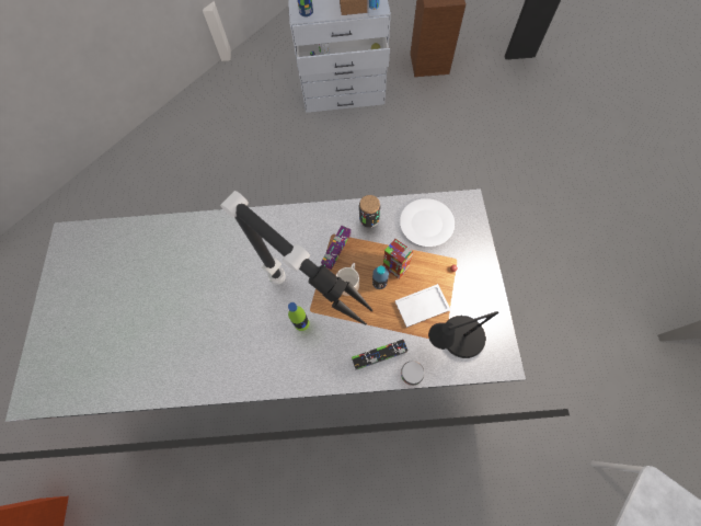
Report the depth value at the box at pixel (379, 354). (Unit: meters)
1.49

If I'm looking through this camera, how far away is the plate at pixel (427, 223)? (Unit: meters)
1.73

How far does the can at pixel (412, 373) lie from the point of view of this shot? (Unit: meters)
1.46

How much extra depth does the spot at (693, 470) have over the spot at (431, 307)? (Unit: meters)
0.53

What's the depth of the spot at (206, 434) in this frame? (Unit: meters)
2.26

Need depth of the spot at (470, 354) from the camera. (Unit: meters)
1.49

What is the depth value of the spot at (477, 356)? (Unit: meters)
1.51

